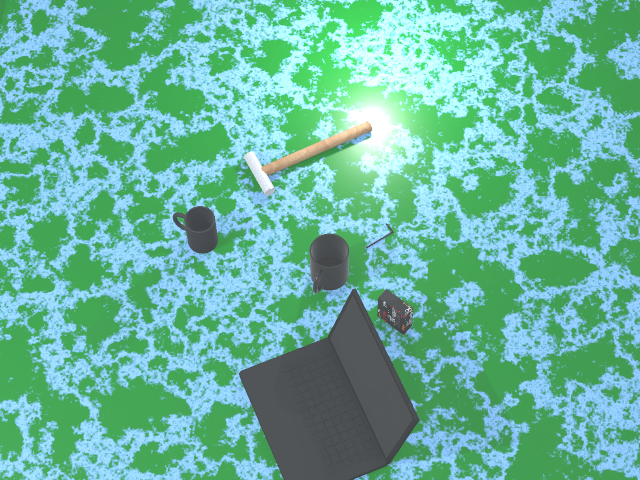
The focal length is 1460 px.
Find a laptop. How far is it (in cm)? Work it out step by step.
Pixel: (332, 402)
Edge pixels: (302, 347), (363, 474)
Size in pixels = √((363 − 302)² + (474 − 347)²) = 141 px
Actual size ≈ 30.9 cm
Depth = focal length × actual size / size in pixels = 1460 × 30.9 / 141 = 320.0 cm
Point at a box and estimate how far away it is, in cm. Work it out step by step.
Pixel: (395, 311)
Edge pixels: (378, 299), (411, 324)
Size in pixels = √((411 − 378)² + (324 − 299)²) = 41 px
Actual size ≈ 8.9 cm
Depth = focal length × actual size / size in pixels = 1460 × 8.9 / 41 = 316.9 cm
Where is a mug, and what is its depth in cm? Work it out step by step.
Pixel: (329, 262)
Edge pixels: (329, 234), (329, 290)
Size in pixels = 290 − 234 = 56 px
Actual size ≈ 12.4 cm
Depth = focal length × actual size / size in pixels = 1460 × 12.4 / 56 = 323.3 cm
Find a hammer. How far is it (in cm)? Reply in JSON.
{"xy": [300, 155], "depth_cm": 332.9}
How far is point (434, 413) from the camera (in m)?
3.045
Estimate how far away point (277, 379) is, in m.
3.073
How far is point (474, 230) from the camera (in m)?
3.258
